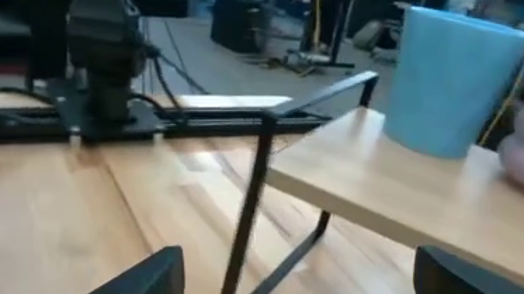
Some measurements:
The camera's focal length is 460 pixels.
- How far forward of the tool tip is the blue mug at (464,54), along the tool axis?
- Approximately 22.7 cm.
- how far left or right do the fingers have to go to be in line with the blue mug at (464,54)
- Maybe 12.8 cm to the right.
